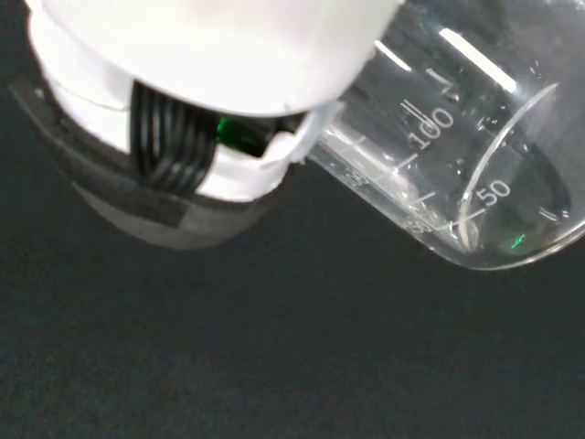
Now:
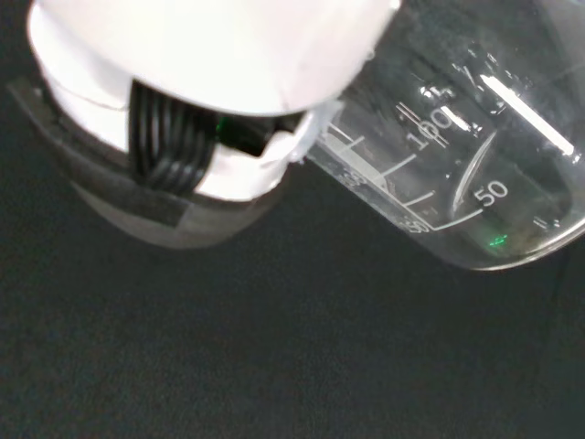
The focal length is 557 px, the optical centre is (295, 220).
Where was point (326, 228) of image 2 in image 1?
[369, 239]
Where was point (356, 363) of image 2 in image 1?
[415, 383]
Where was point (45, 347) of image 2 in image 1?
[89, 376]
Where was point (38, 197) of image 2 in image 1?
[76, 228]
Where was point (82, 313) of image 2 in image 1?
[123, 340]
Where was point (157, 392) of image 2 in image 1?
[203, 420]
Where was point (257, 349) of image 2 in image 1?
[304, 371]
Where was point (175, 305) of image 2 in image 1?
[216, 328]
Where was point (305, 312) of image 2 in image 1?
[354, 329]
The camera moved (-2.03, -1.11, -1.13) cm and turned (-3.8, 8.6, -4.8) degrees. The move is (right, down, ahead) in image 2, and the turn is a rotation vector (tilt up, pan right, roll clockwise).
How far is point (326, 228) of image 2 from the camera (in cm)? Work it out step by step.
In image 1: (369, 239)
Lens distortion: small
Corrected for the turn = (369, 239) rotated by (3.8, -8.6, 4.8) degrees = (285, 205)
Shift in x = 285 - 326 = -41 px
Pixels from centre = 285 - 295 = -10 px
Depth = (focal length * move right - pixels from centre * move ahead) / shift = (557 * (-2.03) - (-10) * (-1.13)) / (-41) = (-1130.71 - 11.3) / (-41) = -1142.01 / (-41) = 27.9 cm
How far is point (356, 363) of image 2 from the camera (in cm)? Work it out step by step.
In image 1: (415, 383)
Lens distortion: small
Corrected for the turn = (415, 383) rotated by (3.8, -8.6, 4.8) degrees = (316, 347)
Shift in x = 316 - 356 = -40 px
Pixels from centre = 316 - 295 = 21 px
Depth = (focal length * move right - pixels from centre * move ahead) / shift = (557 * (-2.03) - 21 * (-1.13)) / (-40) = (-1130.71 - (-23.73)) / (-40) = -1106.98 / (-40) = 27.7 cm
